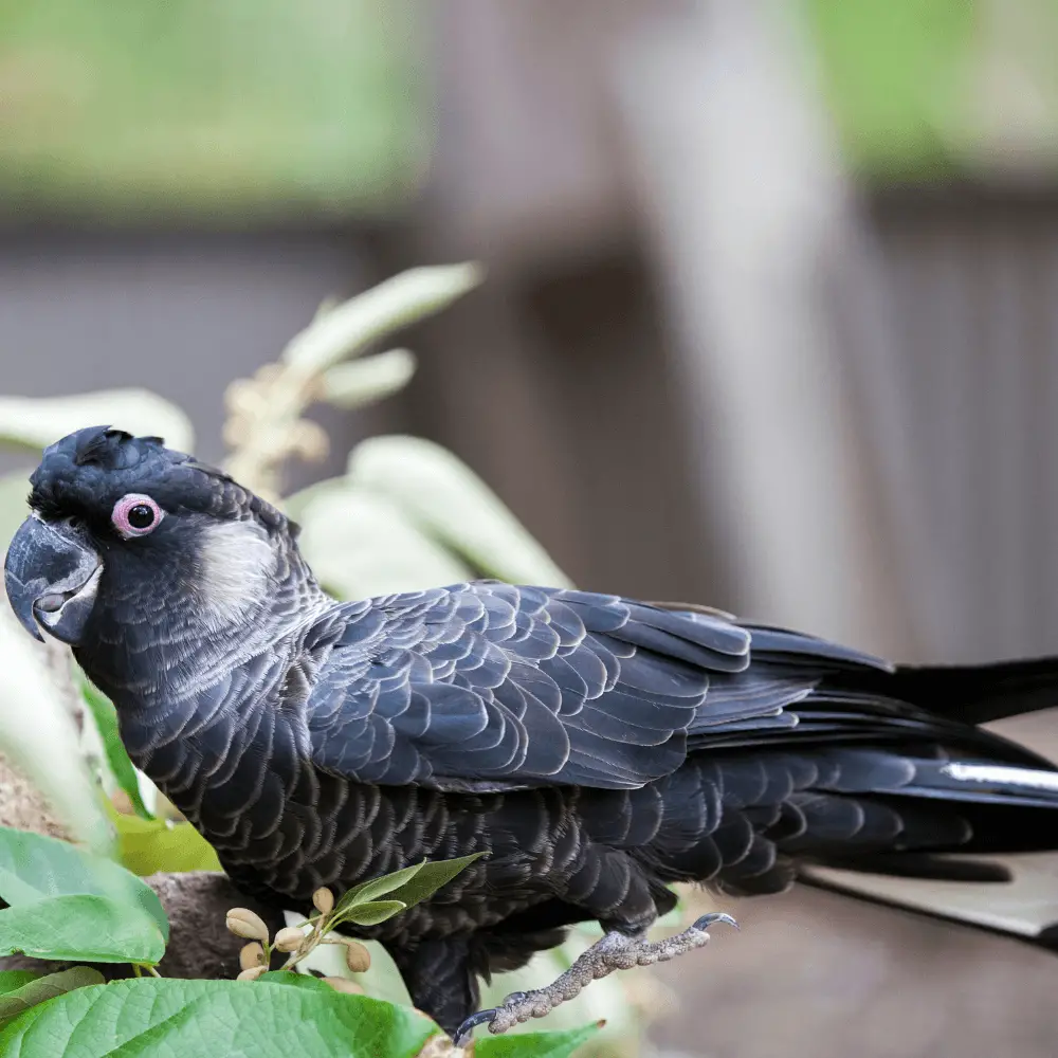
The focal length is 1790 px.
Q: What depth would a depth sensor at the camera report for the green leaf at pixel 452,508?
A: 78.3cm.
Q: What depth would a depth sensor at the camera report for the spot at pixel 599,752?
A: 60.9cm.
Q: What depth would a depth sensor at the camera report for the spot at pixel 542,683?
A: 61.4cm.
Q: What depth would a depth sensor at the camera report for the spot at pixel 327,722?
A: 58.8cm.
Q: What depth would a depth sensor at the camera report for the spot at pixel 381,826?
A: 59.7cm.
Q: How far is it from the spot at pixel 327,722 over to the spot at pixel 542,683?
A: 7.6cm.
